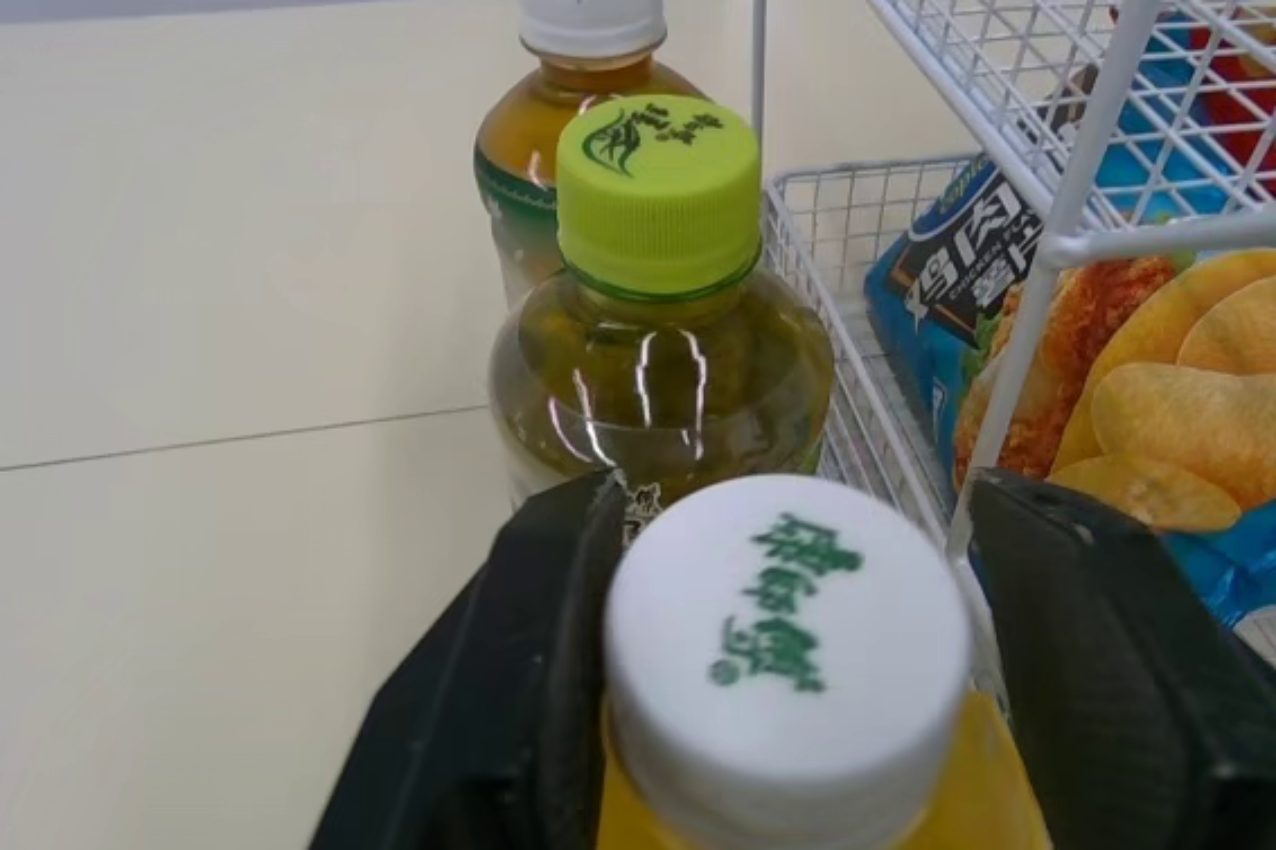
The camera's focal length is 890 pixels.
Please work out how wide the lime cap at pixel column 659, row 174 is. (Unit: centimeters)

3

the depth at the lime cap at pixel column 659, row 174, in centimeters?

12

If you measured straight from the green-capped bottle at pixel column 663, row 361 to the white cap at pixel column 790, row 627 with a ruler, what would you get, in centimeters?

7

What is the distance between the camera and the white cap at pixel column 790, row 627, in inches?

3

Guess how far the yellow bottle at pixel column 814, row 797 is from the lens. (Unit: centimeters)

7

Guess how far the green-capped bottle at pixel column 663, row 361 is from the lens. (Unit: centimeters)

14

